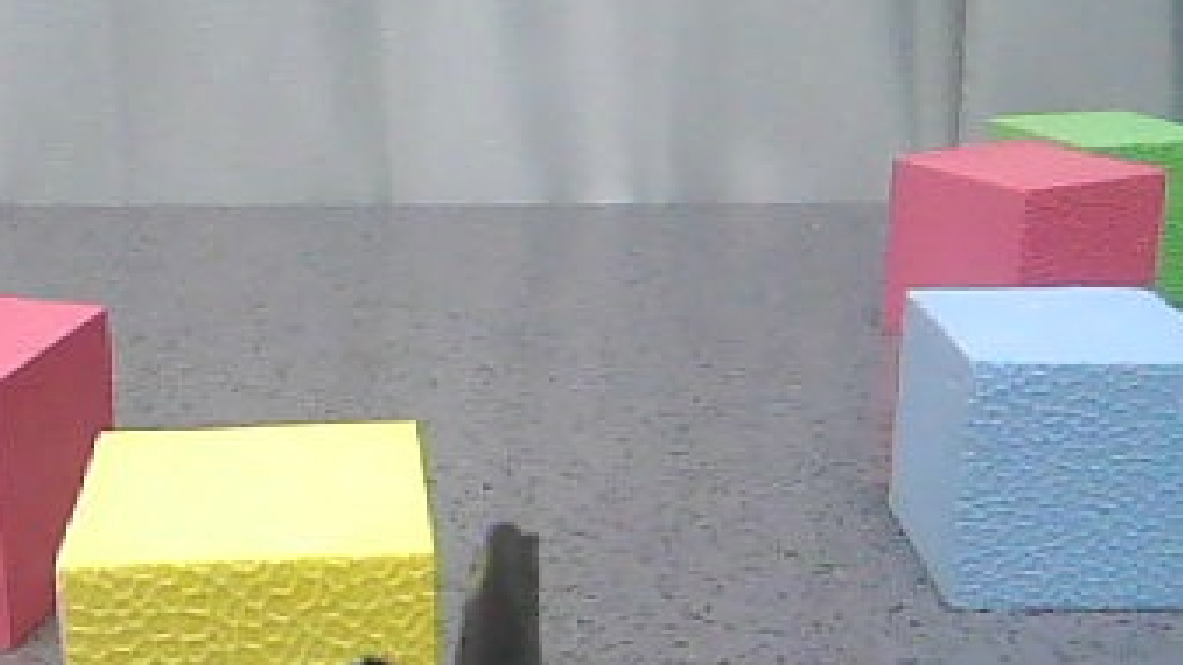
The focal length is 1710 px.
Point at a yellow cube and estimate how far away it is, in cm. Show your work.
Position in the image: (236, 561)
Endpoints: (68, 662), (435, 647)
Apparent size = √((435 - 68)² + (662 - 647)²) = 367 px
Physical size ≈ 5.8 cm
Depth = focal length · physical size / apparent size = 1710 · 5.8 / 367 = 27.0 cm
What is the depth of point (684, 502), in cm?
44.8
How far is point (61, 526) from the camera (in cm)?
38.8
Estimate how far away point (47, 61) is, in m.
0.774
